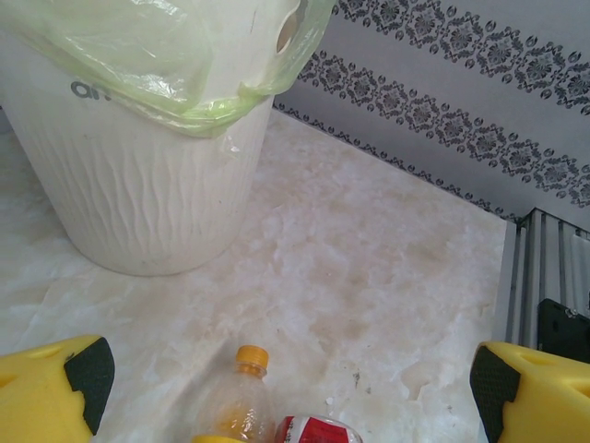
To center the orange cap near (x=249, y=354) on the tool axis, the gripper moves 3.7 centimetres to the left and 17.5 centimetres down.
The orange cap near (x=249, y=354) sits 32.4 centimetres from the camera.
